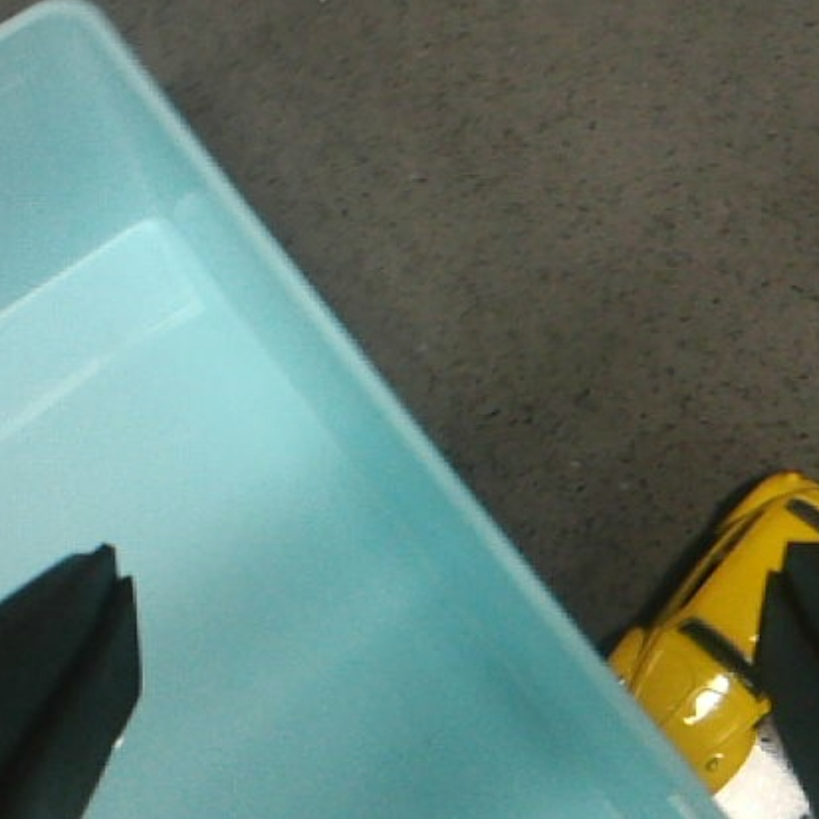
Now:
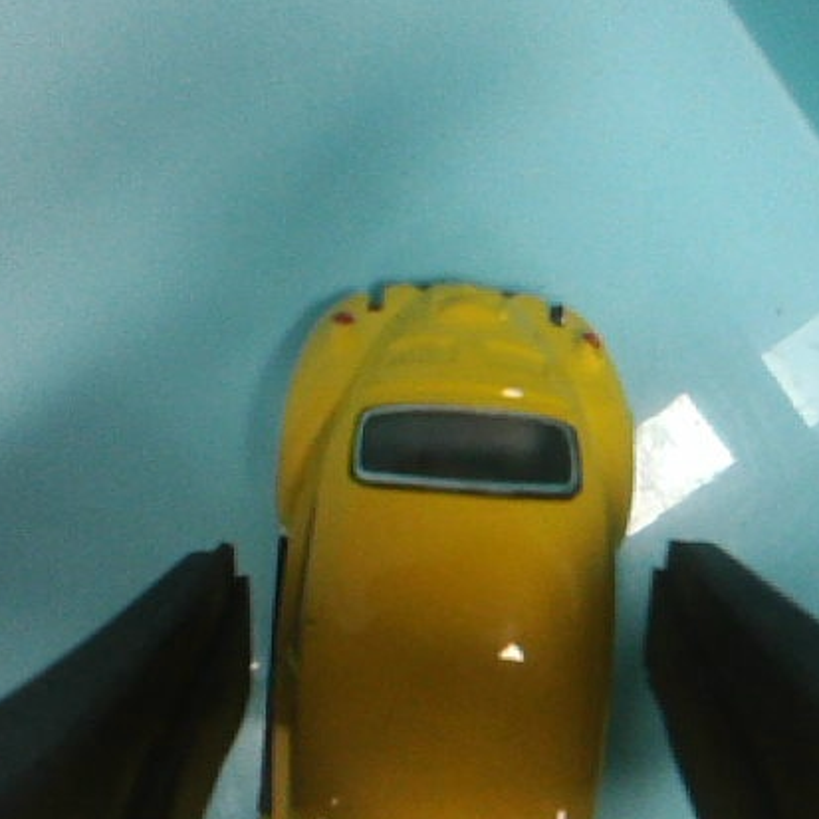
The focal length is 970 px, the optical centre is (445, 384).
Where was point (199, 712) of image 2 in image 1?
on the gripper
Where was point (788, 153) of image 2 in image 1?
[353, 481]
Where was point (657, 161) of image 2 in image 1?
[295, 488]
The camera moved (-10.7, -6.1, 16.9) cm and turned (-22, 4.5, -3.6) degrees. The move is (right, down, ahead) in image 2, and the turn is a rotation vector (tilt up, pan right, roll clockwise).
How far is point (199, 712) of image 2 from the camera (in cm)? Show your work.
Match in image 1: it moves with the camera, so can't triangulate
Depth by eye ≈ 10.2 cm
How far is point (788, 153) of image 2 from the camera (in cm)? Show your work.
Match in image 1: (353, 481)
Lens distortion: small
Without the rotation = (353, 481) rotated by (22, -4.5, 3.6) degrees = (275, 91)
Shift in x = 275 − 788 = -513 px
Pixels from centre = 275 − 445 = -170 px
Depth = (focal length × move right − pixels from centre × move ahead) / shift = (970 × (-10.7) − (-170) × 16.9) / (-513) = (-10379 − (-2873)) / (-513) = -7506 / (-513) = 14.6 cm
